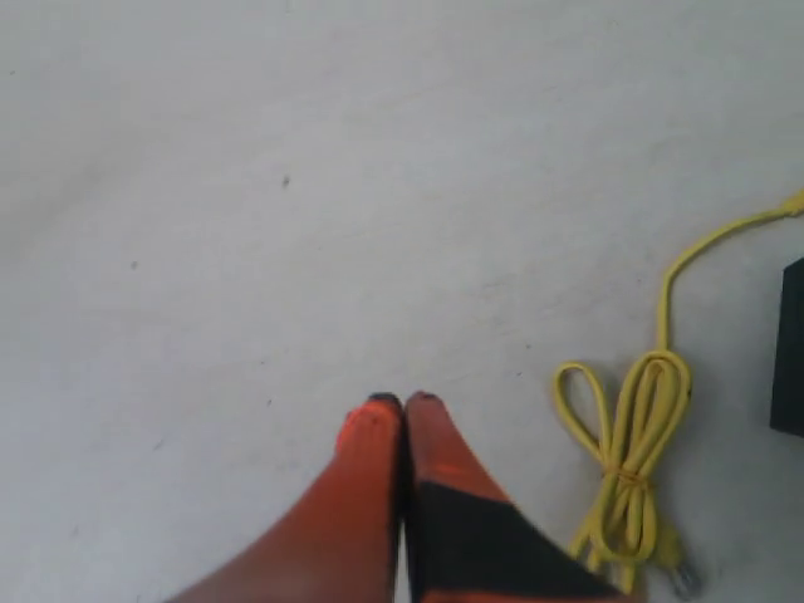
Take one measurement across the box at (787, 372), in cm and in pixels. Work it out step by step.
Actual span ≈ 8.2 cm
Edge pixels: (787, 266), (787, 432)
Apparent span = 432 - 266 = 166 px
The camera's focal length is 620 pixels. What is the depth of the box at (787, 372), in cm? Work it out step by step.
Depth = focal length × actual span / apparent span = 620 × 8.2 / 166 = 30.6 cm
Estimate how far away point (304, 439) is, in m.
0.278
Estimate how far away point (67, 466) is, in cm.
27.2
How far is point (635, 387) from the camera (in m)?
0.280
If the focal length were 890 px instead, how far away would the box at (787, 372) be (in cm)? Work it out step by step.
Depth = focal length × actual span / apparent span = 890 × 8.2 / 166 = 44.0 cm
